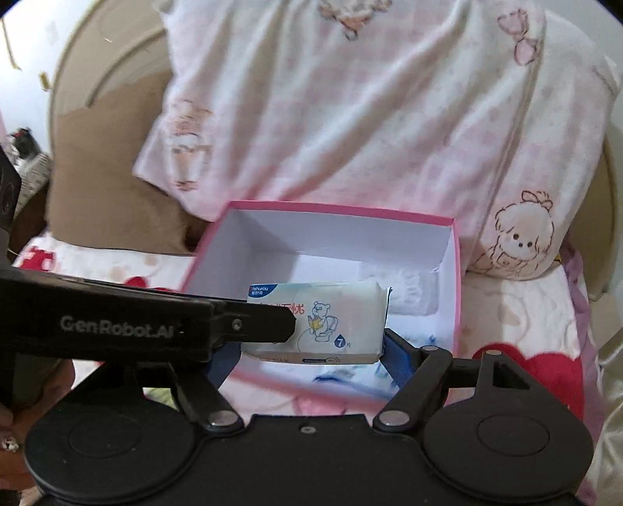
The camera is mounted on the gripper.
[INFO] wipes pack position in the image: (317,325)
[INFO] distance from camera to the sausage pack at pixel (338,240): Not in view
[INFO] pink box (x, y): (456,280)
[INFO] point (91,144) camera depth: 44.0 centimetres
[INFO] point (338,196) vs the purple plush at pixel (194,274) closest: No purple plush in view
